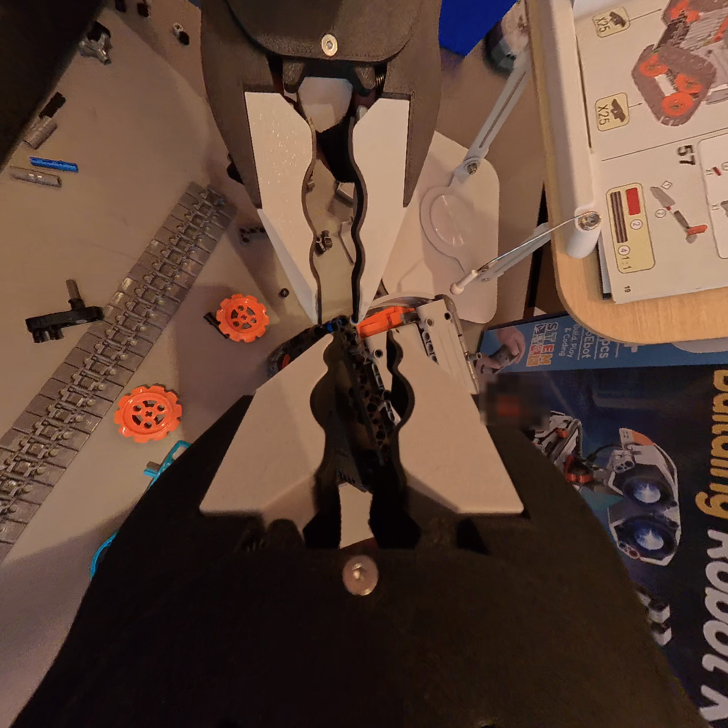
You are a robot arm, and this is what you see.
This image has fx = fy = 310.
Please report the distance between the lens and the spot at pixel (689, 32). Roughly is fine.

I'd say 18 centimetres.

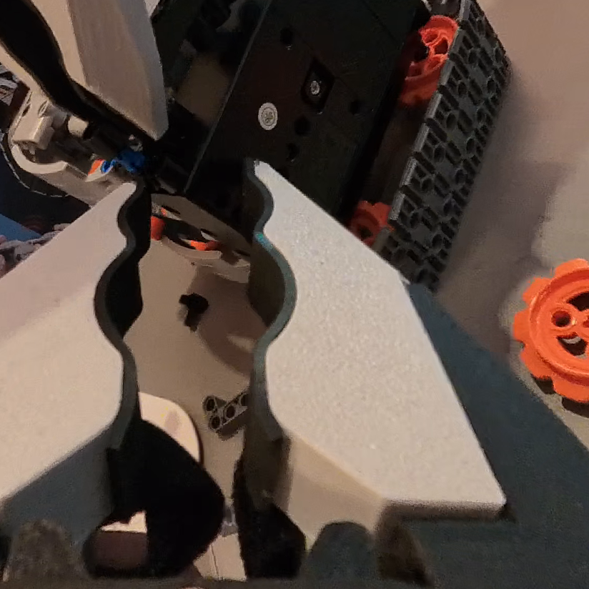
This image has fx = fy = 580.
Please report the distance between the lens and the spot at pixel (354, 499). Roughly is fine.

I'd say 7 centimetres.

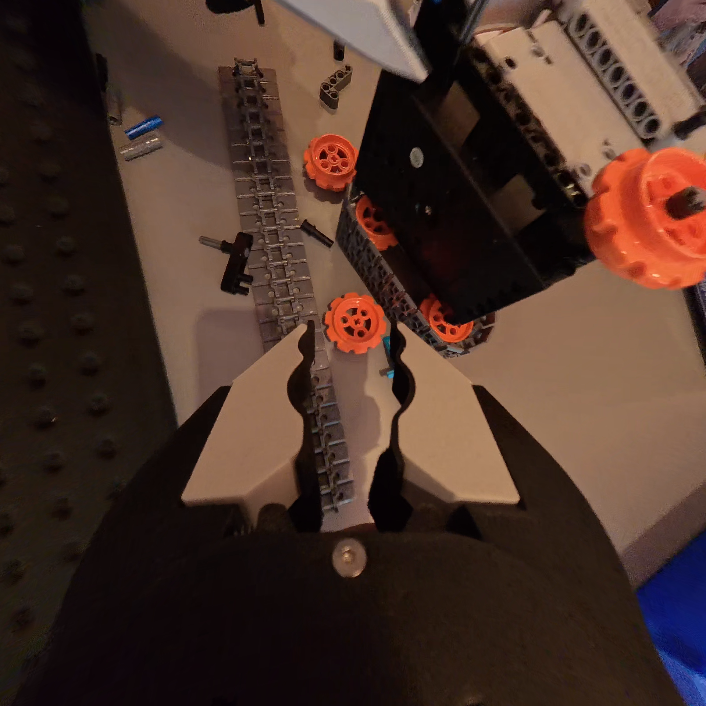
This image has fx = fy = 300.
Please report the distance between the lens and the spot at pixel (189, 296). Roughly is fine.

I'd say 19 centimetres.

